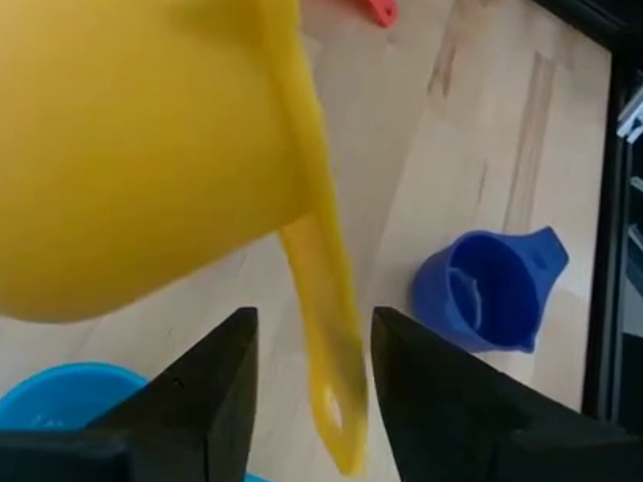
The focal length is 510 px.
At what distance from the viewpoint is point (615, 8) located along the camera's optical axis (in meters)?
0.56

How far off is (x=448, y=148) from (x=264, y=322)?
0.709 feet

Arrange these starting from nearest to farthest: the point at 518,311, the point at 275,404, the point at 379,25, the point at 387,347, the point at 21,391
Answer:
the point at 387,347
the point at 21,391
the point at 275,404
the point at 518,311
the point at 379,25

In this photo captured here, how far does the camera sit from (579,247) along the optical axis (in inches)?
17.49

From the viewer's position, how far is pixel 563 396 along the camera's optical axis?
0.38 metres

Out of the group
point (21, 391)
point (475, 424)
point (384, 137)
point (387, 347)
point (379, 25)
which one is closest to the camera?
point (475, 424)

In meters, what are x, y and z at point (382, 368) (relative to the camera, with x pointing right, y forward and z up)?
(0.011, 0.098, -0.024)

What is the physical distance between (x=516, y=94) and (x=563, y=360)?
237mm

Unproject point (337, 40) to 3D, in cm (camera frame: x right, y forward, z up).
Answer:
(1.2, 41.3, 16.3)

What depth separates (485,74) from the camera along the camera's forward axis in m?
0.47

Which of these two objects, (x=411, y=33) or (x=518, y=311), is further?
(x=411, y=33)

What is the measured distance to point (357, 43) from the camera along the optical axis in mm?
421

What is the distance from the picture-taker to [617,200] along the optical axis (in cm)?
48.0

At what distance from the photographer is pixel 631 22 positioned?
55.5cm

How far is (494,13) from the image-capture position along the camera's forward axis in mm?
512

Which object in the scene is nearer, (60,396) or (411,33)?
(60,396)

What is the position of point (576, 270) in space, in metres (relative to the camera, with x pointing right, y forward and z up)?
(0.204, 0.434, -0.024)

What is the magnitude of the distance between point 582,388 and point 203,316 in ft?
0.93

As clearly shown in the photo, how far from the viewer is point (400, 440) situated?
9.1 centimetres

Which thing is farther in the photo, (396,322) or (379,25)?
(379,25)

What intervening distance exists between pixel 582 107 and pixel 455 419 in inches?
20.59

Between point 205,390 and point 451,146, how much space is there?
1.277 ft
